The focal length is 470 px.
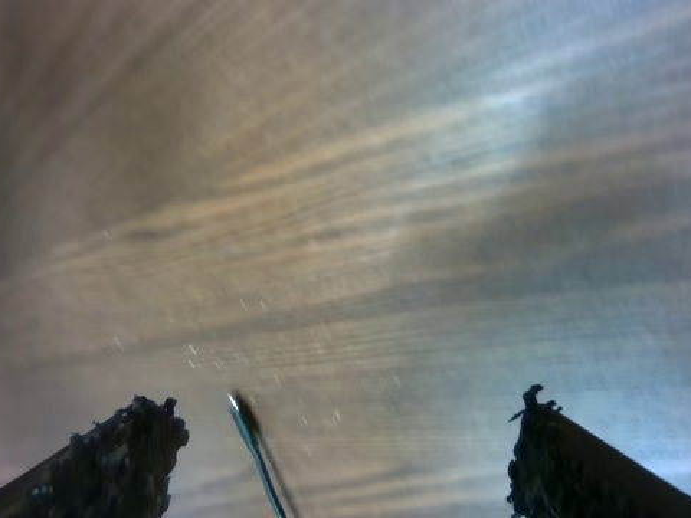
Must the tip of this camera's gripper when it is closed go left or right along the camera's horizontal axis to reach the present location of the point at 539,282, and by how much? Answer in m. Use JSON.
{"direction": "right", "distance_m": 0.077}

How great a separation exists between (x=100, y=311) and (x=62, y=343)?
0.057 m

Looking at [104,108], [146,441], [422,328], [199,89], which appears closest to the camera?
[146,441]

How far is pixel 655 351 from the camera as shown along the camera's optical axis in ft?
0.568

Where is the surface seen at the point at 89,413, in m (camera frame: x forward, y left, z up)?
(0.346, 0.189, -0.115)

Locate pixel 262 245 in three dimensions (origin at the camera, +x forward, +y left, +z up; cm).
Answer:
(24.0, 4.2, 0.7)

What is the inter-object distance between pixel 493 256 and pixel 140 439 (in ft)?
0.493

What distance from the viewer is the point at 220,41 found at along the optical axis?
0.221m

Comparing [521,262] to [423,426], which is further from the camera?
[423,426]

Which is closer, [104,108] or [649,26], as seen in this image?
[649,26]

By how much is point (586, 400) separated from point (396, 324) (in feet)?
0.277

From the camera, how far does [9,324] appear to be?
0.365m

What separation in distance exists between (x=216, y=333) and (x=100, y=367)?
11.8 cm

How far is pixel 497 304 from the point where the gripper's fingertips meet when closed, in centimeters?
11.9

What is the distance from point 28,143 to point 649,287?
0.354m

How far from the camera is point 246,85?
8.69 inches

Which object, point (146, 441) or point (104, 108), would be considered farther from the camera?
point (104, 108)

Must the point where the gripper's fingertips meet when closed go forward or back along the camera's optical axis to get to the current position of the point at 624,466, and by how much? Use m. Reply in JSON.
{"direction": "back", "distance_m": 0.029}

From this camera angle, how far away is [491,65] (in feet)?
0.570

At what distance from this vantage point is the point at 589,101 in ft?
0.534

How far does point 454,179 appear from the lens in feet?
0.623

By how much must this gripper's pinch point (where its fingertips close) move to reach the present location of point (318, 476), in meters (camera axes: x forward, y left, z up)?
(0.168, 0.016, -0.088)

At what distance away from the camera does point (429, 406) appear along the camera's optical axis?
0.221 metres

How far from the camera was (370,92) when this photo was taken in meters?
0.196

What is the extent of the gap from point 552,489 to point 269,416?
20.9 cm

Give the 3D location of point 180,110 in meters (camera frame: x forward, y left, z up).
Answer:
(0.241, 0.085, 0.077)

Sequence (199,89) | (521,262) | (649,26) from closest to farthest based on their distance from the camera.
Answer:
1. (649,26)
2. (521,262)
3. (199,89)
